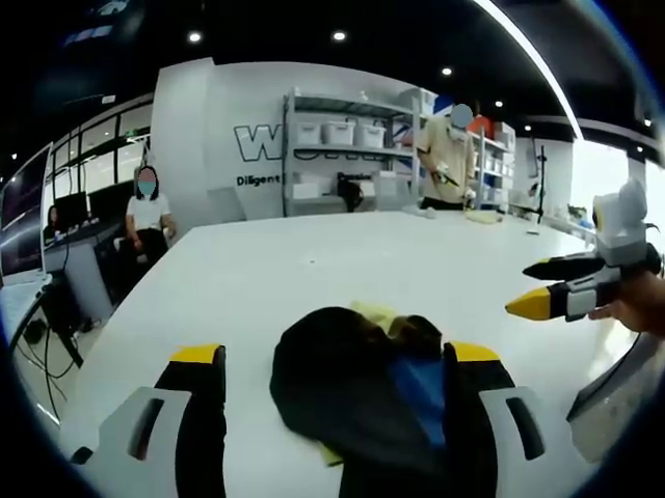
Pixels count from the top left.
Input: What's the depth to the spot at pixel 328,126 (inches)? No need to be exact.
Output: 77 inches
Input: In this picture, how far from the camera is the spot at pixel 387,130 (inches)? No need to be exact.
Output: 110 inches
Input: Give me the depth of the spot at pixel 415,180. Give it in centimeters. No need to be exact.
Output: 244 centimeters
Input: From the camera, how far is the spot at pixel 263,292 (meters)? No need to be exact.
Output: 0.41 meters
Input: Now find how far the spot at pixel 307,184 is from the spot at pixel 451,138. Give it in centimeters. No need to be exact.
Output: 139 centimeters
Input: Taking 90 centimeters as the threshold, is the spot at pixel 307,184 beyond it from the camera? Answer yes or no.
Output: Yes
